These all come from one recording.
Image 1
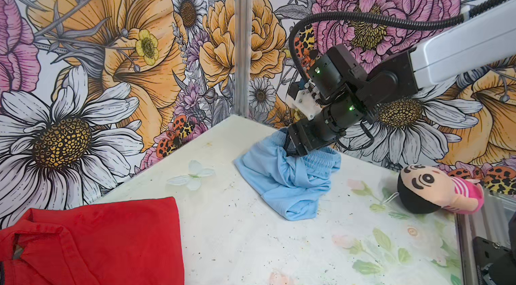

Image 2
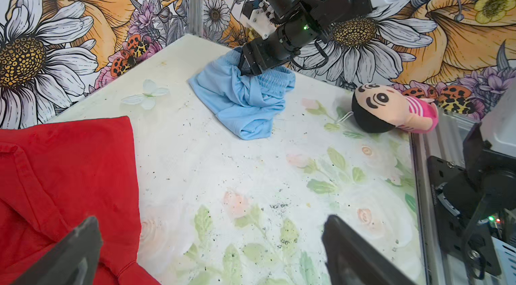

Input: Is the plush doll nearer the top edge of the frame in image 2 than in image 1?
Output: yes
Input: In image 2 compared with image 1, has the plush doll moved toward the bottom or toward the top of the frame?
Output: toward the top
